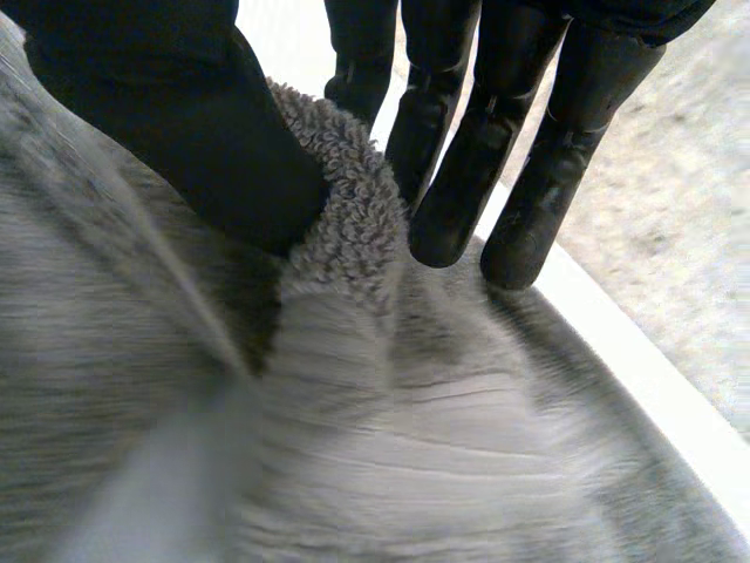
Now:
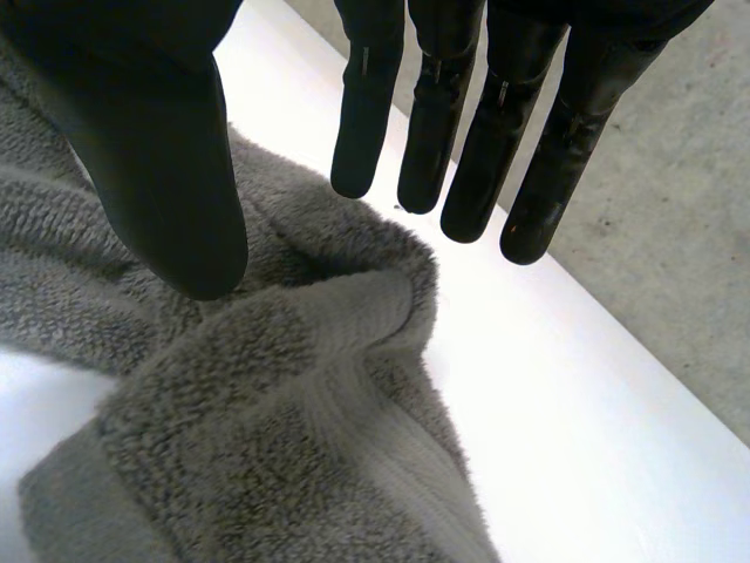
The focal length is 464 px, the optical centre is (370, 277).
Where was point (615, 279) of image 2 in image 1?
[666, 309]
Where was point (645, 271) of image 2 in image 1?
[705, 301]
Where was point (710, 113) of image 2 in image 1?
out of view
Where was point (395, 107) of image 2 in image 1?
hidden
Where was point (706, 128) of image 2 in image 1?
out of view
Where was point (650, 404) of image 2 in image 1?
[713, 476]
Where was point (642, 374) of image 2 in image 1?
[700, 434]
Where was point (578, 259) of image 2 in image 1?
[619, 281]
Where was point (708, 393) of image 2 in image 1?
out of view
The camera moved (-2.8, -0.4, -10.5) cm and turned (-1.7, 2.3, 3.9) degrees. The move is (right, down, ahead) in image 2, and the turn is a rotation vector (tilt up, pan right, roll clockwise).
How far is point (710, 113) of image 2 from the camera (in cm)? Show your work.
In image 1: out of view, so can't triangulate
Depth by eye ~ 50.7 cm
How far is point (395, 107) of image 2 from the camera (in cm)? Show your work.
In image 1: hidden, so can't triangulate
Depth by eye ~ 71.7 cm
